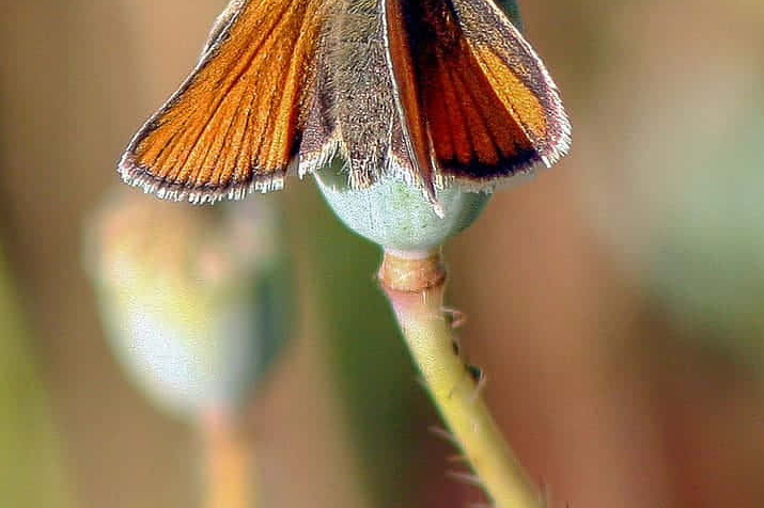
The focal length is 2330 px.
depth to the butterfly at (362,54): 8.5 cm
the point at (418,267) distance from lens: 8.1 cm
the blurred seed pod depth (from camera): 11.4 cm
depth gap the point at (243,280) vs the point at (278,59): 2.7 cm
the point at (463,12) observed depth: 8.3 cm
